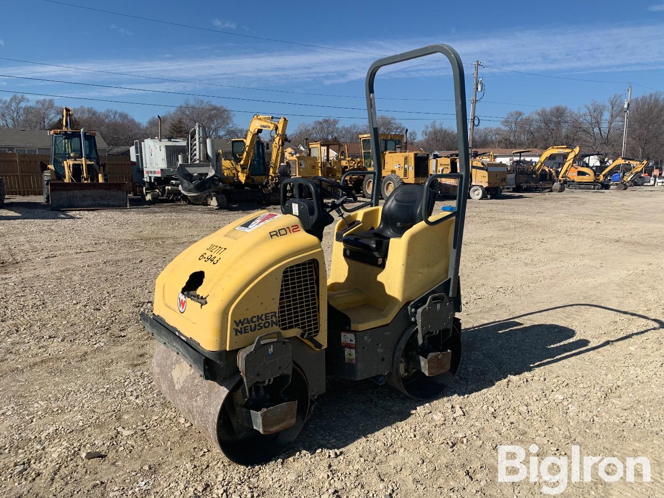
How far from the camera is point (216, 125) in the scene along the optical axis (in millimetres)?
64250

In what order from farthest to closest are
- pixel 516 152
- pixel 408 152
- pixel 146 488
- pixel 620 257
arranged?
1. pixel 516 152
2. pixel 408 152
3. pixel 620 257
4. pixel 146 488

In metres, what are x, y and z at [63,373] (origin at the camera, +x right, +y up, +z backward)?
(-2.23, -1.04, -4.03)

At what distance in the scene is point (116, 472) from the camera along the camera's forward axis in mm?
2818

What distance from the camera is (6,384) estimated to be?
3816 mm

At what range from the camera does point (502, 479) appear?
284 centimetres

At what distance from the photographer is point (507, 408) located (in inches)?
142

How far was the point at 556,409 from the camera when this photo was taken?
3.61 meters

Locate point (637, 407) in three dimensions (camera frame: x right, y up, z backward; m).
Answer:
(2.29, -1.19, -3.63)

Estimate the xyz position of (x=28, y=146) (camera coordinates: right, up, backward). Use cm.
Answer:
(-2826, 955, -4506)

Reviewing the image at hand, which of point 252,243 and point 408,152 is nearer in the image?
point 252,243

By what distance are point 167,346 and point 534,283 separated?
5815 millimetres

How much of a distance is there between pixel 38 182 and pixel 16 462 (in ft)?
77.2

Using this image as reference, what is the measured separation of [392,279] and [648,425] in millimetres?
2054

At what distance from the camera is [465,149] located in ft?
11.4

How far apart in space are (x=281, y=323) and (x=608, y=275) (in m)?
6.76

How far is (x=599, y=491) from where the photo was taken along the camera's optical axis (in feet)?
9.05

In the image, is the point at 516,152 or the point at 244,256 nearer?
the point at 244,256

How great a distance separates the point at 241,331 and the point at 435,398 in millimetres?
1812

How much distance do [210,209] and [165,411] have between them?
14.4 meters

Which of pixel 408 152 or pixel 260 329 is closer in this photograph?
pixel 260 329

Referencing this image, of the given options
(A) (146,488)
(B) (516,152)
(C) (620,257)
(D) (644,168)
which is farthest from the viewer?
(D) (644,168)

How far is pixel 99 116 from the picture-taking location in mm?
67562
